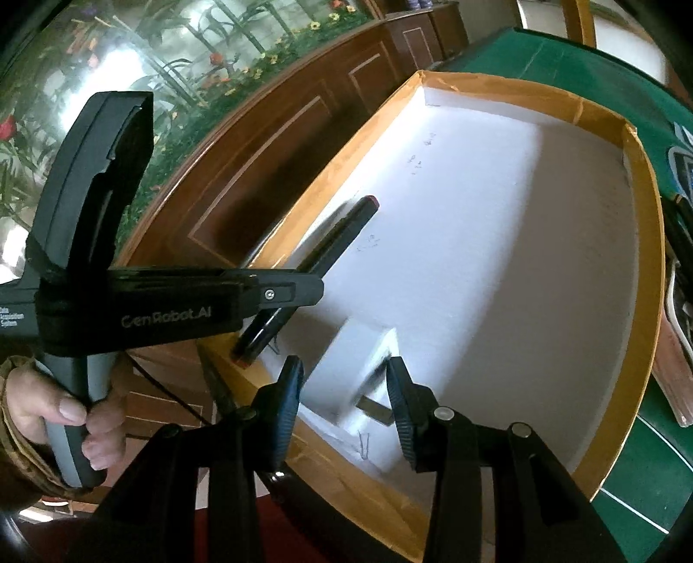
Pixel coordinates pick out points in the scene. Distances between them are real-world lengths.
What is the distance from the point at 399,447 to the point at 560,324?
10.7 centimetres

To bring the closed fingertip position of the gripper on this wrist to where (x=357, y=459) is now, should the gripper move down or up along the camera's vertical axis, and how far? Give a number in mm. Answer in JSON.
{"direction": "down", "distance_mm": 51}

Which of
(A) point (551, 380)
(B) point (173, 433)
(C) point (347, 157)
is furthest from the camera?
(C) point (347, 157)

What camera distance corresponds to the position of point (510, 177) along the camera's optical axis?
15.2 centimetres

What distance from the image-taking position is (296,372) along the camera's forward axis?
0.11 meters

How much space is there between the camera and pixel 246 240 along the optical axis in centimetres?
89.3

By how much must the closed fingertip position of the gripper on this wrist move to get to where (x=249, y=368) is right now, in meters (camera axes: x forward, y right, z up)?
(0.026, -0.060, -0.010)

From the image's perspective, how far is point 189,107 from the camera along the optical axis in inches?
22.52

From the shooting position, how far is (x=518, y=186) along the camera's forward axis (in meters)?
0.15

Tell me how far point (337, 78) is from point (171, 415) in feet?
5.10

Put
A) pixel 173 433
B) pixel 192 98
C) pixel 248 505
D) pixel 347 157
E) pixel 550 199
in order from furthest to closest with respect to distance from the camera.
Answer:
pixel 192 98 → pixel 347 157 → pixel 550 199 → pixel 173 433 → pixel 248 505

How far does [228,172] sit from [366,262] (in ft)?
2.47

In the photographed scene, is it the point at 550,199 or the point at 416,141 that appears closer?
the point at 550,199

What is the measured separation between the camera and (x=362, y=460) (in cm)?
12.1

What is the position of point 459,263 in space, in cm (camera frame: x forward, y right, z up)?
(14.7, 6.8, 1.7)

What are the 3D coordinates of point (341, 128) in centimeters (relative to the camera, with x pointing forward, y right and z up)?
(92.5, -1.2, 66.1)

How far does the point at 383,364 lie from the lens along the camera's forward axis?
120mm

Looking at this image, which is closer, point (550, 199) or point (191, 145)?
point (550, 199)

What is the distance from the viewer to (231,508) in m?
0.04

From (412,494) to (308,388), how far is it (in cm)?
7.9

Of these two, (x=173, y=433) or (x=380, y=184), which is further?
(x=380, y=184)

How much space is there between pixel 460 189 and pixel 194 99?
861mm

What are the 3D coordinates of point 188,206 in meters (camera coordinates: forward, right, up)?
(0.680, -0.470, 0.262)

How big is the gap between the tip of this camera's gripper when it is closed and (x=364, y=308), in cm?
4.5

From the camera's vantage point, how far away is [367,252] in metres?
0.18

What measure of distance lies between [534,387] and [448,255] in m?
0.09

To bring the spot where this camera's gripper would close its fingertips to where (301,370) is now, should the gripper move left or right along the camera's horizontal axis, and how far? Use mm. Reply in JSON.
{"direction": "left", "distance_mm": 21}
